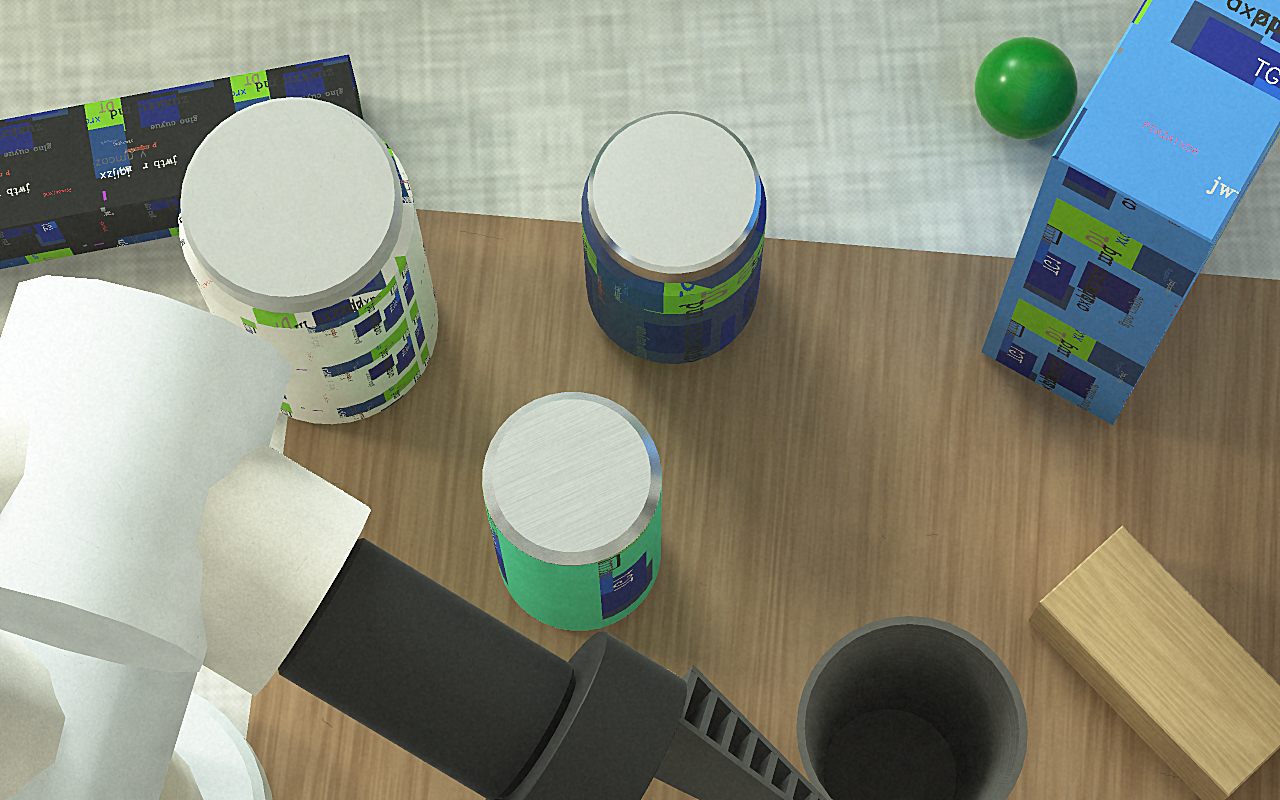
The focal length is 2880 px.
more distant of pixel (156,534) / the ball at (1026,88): The ball at (1026,88)
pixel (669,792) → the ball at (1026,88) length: 322 mm
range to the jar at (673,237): 1090 mm
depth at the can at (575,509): 1051 mm
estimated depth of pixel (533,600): 1125 mm
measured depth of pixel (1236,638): 1160 mm
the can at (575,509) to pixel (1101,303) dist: 211 mm
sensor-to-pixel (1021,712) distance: 1045 mm
